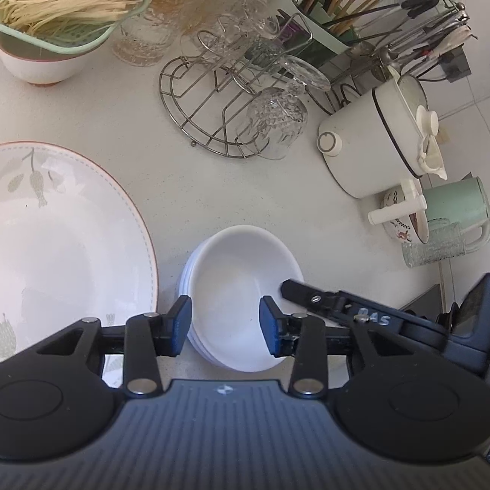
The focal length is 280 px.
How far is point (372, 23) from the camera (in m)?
0.380
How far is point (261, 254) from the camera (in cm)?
24.0
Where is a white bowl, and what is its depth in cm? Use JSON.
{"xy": [242, 264], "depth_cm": 24.6}
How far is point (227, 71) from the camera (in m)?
0.361
